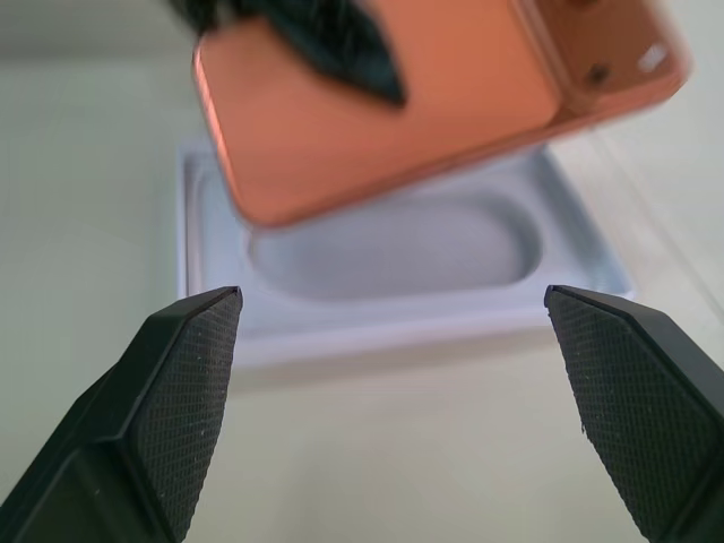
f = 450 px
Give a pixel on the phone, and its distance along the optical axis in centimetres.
<373, 102>, 15.7 centimetres
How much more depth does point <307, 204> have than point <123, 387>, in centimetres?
8.5
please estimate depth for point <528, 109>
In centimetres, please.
15.9
